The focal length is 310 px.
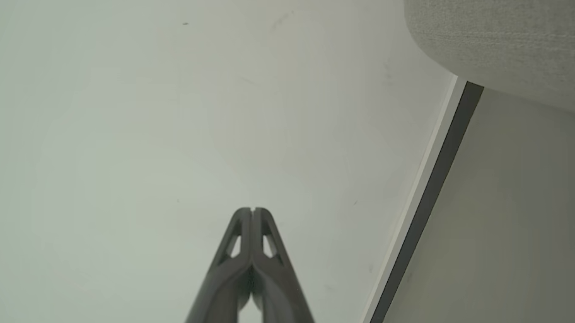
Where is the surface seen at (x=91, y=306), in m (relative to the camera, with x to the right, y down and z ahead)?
(-0.538, 0.397, 0.758)

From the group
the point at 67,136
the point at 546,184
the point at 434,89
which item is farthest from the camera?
the point at 434,89

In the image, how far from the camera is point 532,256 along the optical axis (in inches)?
20.51

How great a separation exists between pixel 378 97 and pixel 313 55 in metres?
0.158

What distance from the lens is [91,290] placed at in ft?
2.425

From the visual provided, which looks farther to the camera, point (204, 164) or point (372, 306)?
point (372, 306)

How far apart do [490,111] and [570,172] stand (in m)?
0.203

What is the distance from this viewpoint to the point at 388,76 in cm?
63.9

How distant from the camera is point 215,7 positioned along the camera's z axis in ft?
1.786

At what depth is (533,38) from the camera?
0.701ft

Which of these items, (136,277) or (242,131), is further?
(136,277)

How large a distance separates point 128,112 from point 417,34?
503mm

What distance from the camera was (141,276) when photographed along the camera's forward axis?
742 millimetres

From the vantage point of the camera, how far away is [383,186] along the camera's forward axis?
2.415 ft

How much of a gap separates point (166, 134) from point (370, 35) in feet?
1.405

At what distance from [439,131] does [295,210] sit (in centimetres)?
34.9

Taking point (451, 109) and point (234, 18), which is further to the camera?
point (451, 109)

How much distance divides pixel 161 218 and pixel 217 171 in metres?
0.182

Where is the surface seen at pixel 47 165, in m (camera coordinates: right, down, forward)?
(-0.503, 0.006, 0.603)

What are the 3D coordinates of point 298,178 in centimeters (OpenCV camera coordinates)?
(2.3, 3.8, 69.5)

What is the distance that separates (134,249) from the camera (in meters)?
0.709

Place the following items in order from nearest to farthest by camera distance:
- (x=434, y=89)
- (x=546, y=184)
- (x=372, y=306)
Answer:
(x=546, y=184), (x=434, y=89), (x=372, y=306)

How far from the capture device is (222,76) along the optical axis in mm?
590
